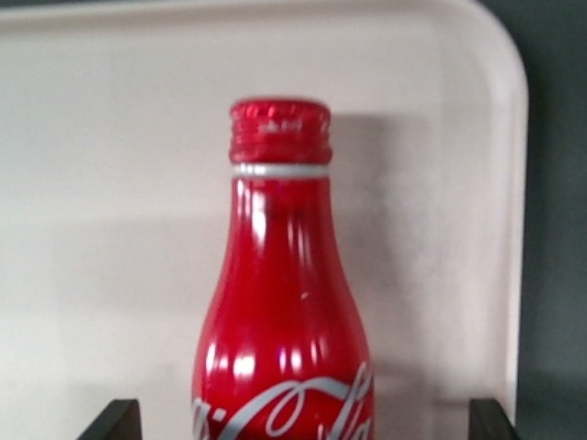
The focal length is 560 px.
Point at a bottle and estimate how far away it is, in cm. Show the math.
Position in the image: (284, 368)
Edges: (202, 331), (362, 331)
Apparent span = 362 - 202 = 160 px
Real span ~ 4.6 cm
Depth = focal length * real span / apparent span = 560 * 4.6 / 160 = 16.1 cm
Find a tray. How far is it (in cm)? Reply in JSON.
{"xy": [46, 144], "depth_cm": 22.2}
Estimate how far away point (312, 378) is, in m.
0.15
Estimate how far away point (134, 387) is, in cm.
22.0
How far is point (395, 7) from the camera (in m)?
0.19
